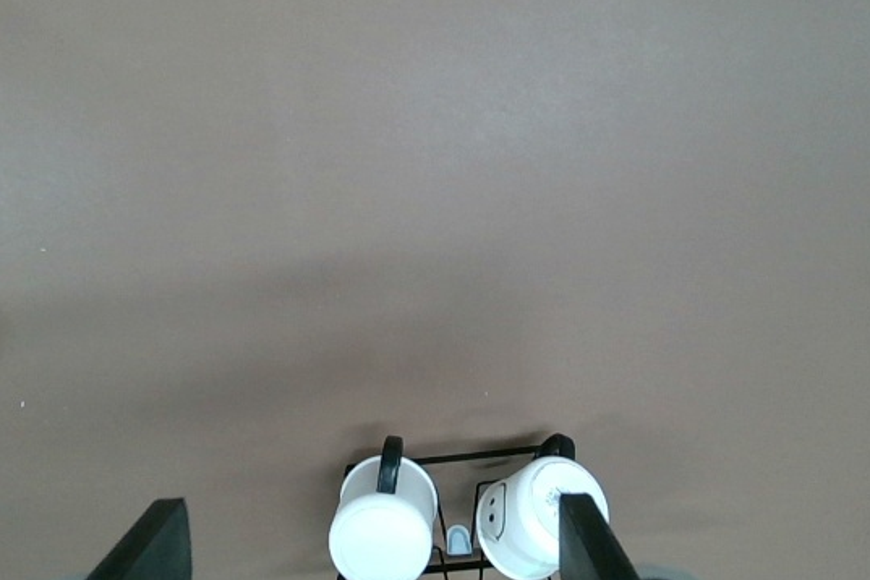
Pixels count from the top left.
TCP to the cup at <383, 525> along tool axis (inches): 13.8
